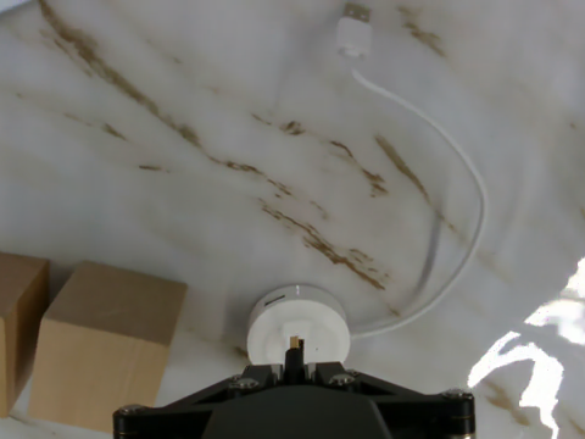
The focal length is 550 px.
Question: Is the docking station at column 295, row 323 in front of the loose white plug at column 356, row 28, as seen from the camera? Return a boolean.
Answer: false

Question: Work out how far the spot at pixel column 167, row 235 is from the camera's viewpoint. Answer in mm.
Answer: 304 millimeters

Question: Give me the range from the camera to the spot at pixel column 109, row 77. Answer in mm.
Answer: 270 millimeters

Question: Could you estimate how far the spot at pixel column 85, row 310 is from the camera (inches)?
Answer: 10.6 inches

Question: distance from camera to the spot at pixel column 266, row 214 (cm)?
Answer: 30.1 centimeters

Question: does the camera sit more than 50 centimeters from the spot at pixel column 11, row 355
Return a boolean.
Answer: false

